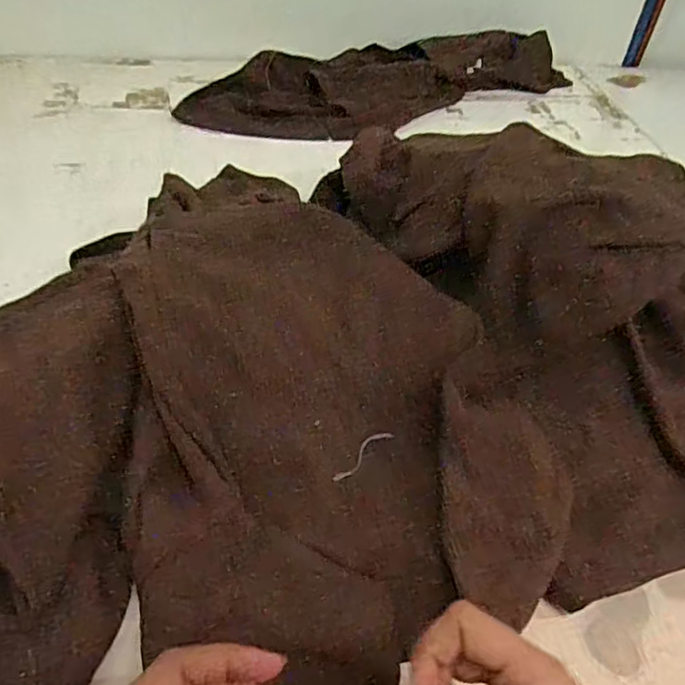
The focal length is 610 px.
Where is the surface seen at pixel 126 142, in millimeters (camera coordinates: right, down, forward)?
(-287, -265, 813)

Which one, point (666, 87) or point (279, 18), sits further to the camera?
point (666, 87)

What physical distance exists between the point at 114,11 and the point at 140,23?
43 millimetres

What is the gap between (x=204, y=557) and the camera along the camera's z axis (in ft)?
1.255

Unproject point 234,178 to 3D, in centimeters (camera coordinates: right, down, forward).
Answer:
(-13.5, -20.4, 76.2)

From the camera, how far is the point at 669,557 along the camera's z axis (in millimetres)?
444

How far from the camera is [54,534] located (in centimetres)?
38.5

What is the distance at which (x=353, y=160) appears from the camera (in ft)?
2.187

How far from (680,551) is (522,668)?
26.3cm

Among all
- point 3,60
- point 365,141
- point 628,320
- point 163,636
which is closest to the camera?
point 163,636

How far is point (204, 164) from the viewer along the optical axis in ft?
2.571

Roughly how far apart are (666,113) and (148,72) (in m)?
1.224

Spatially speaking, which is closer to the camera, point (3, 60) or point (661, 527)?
point (661, 527)

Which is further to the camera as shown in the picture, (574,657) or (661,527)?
(661,527)

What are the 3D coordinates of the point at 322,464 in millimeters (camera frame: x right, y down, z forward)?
(-14, 87, 436)

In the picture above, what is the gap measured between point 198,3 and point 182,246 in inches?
27.56

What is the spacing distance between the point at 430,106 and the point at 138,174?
1.553 feet

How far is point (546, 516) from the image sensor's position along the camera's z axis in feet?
1.428

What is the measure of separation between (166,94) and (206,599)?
2.603 ft

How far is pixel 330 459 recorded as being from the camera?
0.441m

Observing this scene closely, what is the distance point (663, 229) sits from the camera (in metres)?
0.554

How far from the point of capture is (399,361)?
0.492 m

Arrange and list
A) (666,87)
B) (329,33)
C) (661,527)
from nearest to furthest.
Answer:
(661,527)
(329,33)
(666,87)
